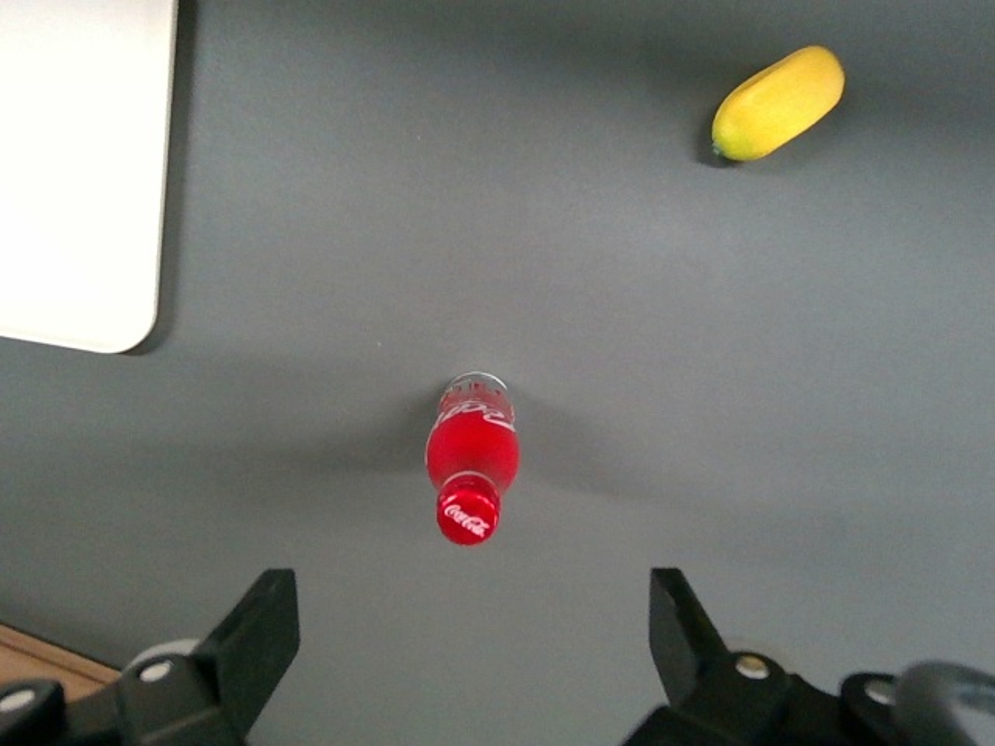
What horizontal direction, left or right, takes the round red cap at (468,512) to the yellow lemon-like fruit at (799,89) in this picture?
Right.

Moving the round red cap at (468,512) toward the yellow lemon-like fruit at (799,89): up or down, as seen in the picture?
Up.

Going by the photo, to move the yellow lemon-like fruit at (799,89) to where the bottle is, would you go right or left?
Left.

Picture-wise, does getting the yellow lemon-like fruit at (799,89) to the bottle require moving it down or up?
Down.

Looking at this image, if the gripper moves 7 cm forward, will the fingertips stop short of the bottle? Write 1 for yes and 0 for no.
1

